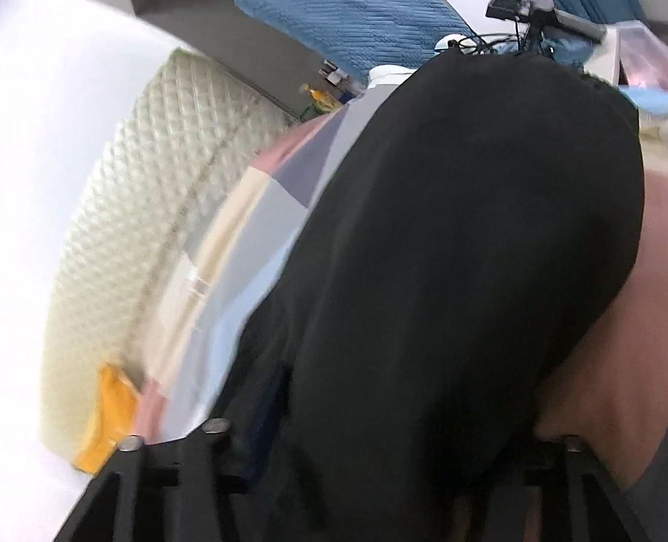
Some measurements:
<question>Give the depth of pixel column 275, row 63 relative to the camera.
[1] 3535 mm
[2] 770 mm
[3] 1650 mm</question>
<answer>2</answer>
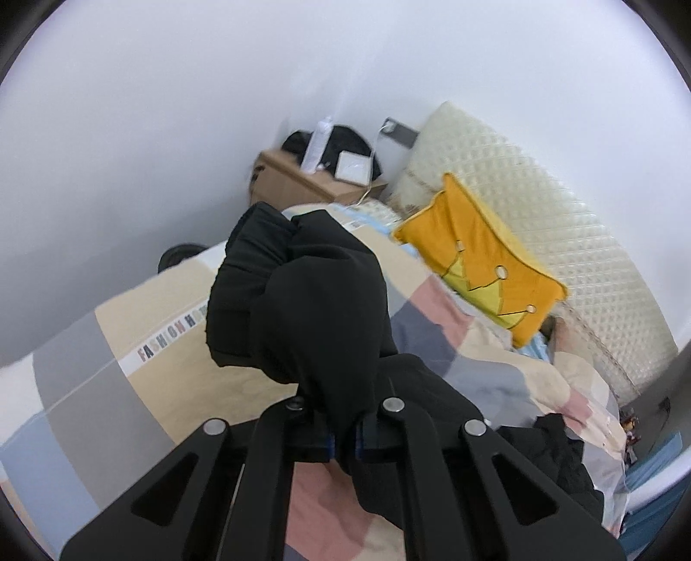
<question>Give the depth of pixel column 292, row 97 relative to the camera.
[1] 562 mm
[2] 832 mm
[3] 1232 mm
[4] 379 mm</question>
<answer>2</answer>
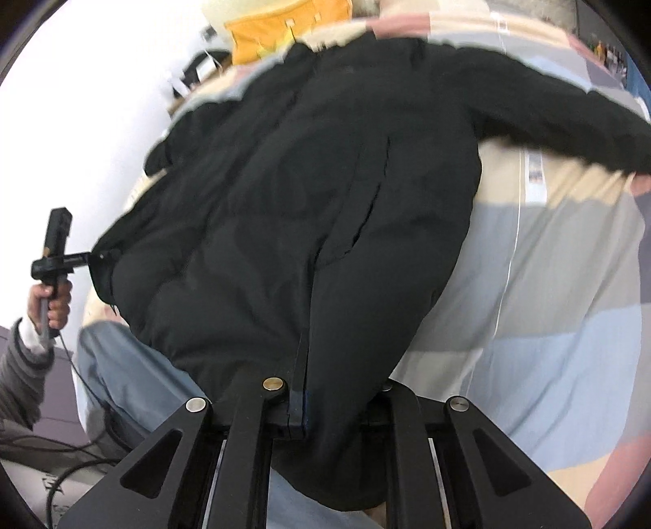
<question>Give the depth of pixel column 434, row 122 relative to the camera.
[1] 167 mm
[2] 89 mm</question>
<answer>1</answer>
